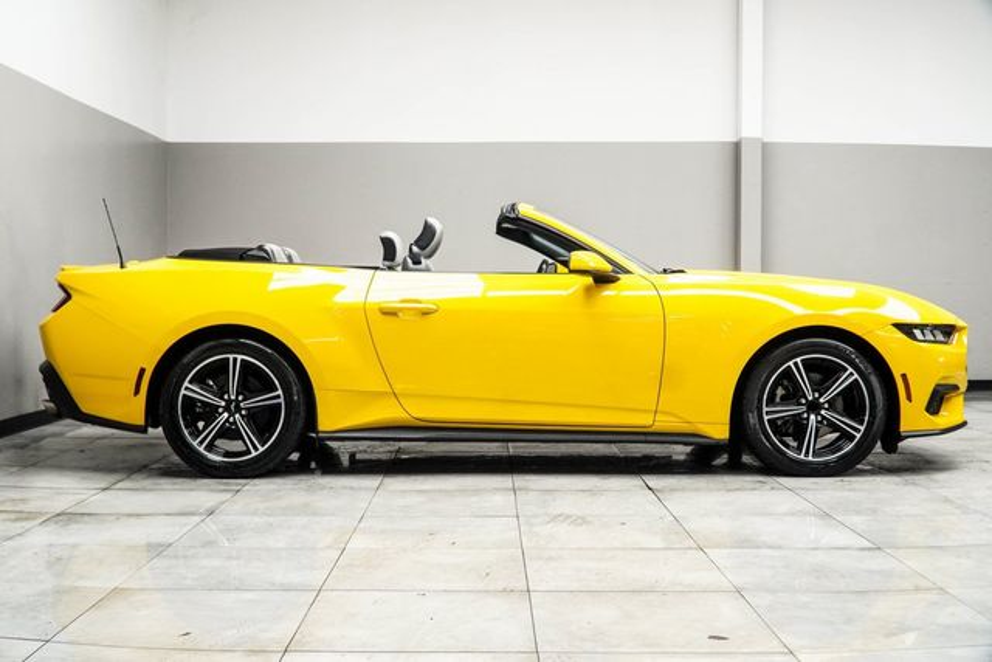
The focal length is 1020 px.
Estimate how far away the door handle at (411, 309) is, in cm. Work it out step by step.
Edges: (377, 308), (438, 308)
Real span ≈ 28.5 cm
Apparent span = 438 - 377 = 61 px
Distance = focal length × real span / apparent span = 1020 × 28.5 / 61 = 476.6 cm
